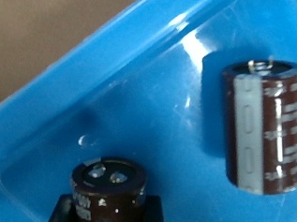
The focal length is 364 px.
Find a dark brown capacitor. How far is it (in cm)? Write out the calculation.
Pixel: (265, 126)
Opposite edges: (264, 60), (264, 194)
Apparent size = 194 - 60 = 134 px
True size ≈ 4.9 cm
Distance = focal length · true size / apparent size = 364 · 4.9 / 134 = 13.3 cm
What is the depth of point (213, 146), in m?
0.155
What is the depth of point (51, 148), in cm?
14.9
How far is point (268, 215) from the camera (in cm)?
16.8
